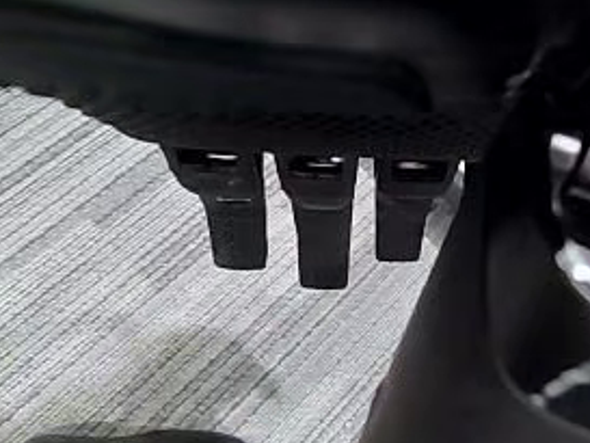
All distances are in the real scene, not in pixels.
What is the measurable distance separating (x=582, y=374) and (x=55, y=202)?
2.080ft

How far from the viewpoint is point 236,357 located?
645 millimetres

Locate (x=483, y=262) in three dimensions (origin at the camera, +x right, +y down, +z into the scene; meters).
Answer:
(0.020, 0.004, 0.066)

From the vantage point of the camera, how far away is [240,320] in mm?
655

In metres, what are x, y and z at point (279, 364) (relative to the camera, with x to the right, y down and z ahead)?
(-0.014, 0.142, 0.652)

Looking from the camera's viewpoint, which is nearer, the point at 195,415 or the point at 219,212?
the point at 219,212

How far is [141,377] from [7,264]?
0.15m

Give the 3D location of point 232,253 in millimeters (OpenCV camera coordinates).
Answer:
(-16, 9, 175)

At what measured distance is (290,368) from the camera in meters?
0.65

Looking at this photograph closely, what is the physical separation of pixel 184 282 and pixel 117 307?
0.207ft

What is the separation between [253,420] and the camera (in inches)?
25.01

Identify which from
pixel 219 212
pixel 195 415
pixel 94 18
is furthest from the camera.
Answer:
pixel 195 415

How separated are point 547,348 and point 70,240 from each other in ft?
2.04

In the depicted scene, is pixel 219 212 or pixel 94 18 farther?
pixel 219 212

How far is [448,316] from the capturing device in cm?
7.1

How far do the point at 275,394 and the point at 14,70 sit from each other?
0.61 m

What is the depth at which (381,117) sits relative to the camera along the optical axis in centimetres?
7.4

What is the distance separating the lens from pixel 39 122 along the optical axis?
659 millimetres

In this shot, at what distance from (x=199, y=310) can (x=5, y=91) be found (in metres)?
0.26

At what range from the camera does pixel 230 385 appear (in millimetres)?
637

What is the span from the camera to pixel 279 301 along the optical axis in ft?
2.19

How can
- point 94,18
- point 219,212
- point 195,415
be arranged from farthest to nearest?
point 195,415
point 219,212
point 94,18
